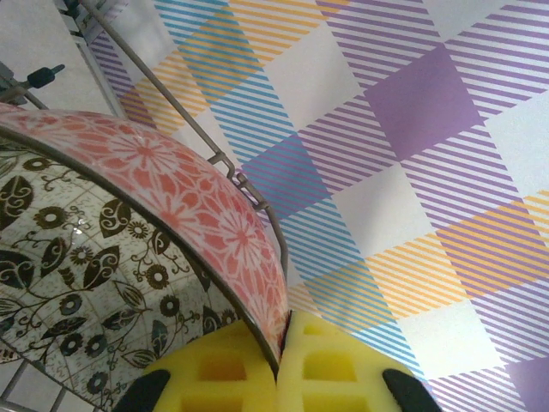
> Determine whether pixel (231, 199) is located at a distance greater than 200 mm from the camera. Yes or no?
no
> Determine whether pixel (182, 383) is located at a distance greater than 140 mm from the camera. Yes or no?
no
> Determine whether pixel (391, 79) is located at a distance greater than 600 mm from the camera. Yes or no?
no
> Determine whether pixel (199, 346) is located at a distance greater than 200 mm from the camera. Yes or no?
no
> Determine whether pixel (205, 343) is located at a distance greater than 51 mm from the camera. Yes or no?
yes
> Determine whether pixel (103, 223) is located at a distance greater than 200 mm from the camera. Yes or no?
no
